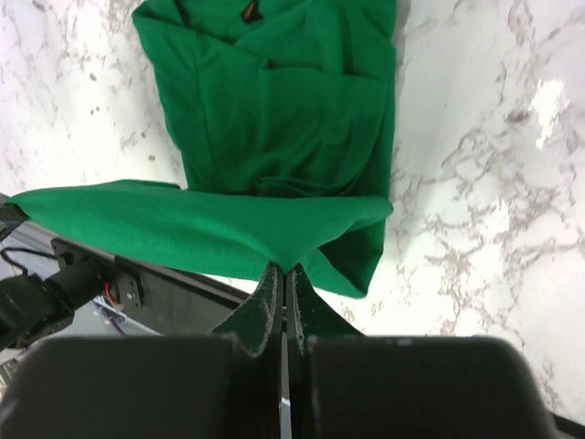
Query: Where along the depth axis is the point at 14,239, counting from the camera?
Result: 26.3 in
Query: Please determine whether the point at 548,234 is closer to the camera than the point at 30,339.
Result: Yes
Query: Which is nearest the camera out of the point at 127,174 and the point at 457,174?
Result: The point at 457,174
Query: Distance of the point at 562,243 from the lens?
Result: 9.2 in
Query: Work out how far the point at 498,257 is from the camera's viewpoint.
Result: 10.1 in
Query: Find the distance between the point at 457,174 and the point at 548,234.
Result: 2.8 in
